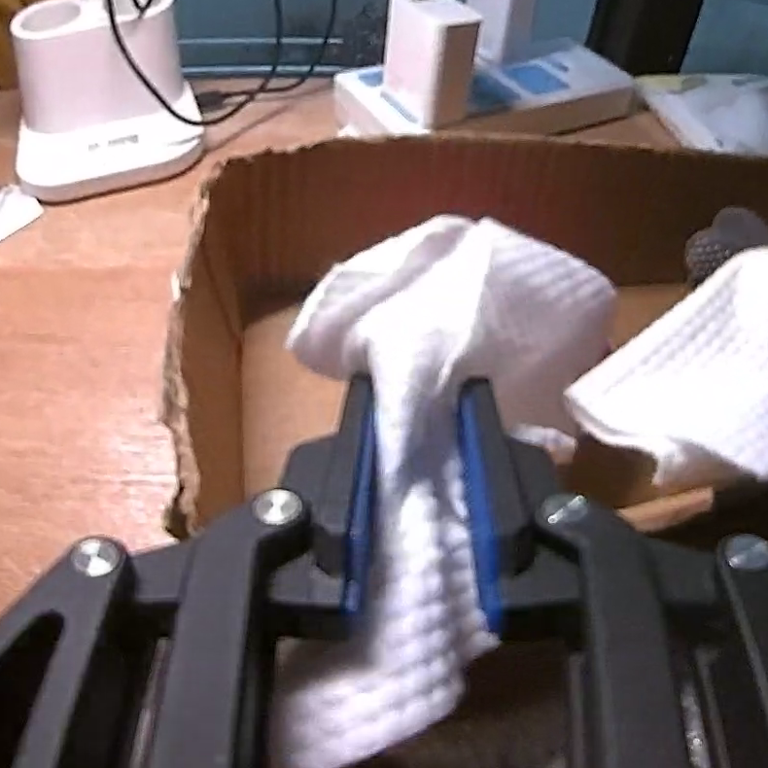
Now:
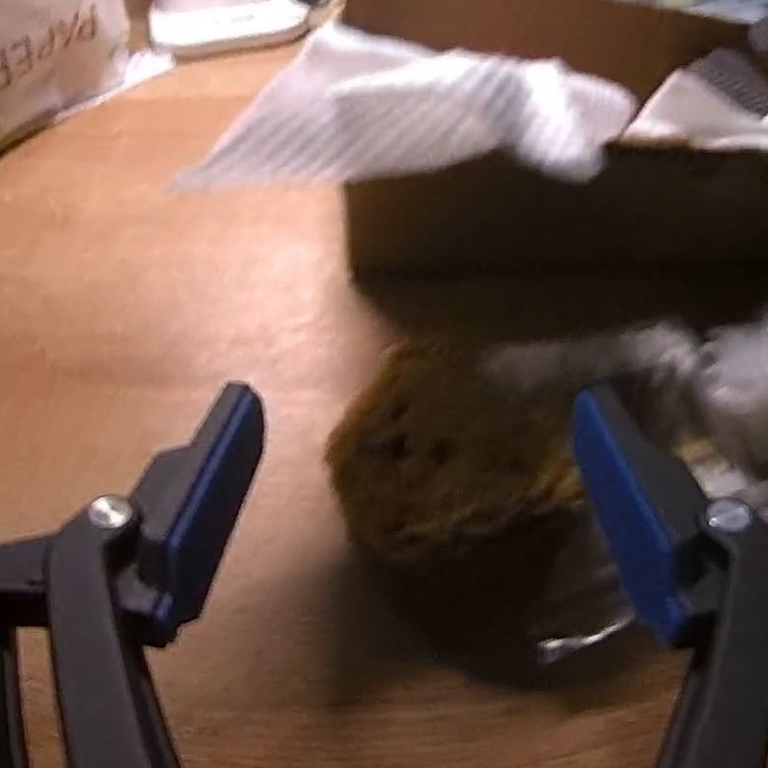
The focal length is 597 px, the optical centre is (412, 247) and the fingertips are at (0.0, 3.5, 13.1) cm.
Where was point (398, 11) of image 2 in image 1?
[297, 178]
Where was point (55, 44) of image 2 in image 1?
out of view
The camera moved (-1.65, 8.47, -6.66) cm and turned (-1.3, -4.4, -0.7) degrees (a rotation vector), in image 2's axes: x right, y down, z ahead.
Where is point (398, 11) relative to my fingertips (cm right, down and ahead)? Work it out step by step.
Same point in image 1: (297, 178)
Lens distortion: too large to triangulate
Estimated depth ≈ 26.9 cm
Right of the camera ≈ -0.7 cm
Down from the camera ≈ -11.3 cm
Offset = (right, down, depth) - fingertips = (-0.7, -11.3, 26.9) - (0.0, 3.5, 13.1) = (-0.7, -14.8, 13.8) cm
Is that point where the fingertips would close? no
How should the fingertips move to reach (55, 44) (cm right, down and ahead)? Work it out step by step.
Same point in image 1: out of view, so can't triangulate
Estimated depth ≈ 25.2 cm
Right of the camera ≈ -18.2 cm
Down from the camera ≈ -10.4 cm
Offset = (right, down, depth) - fingertips = (-18.2, -10.4, 25.2) - (0.0, 3.5, 13.1) = (-18.2, -13.9, 12.1) cm
Is that point where the fingertips would close? no
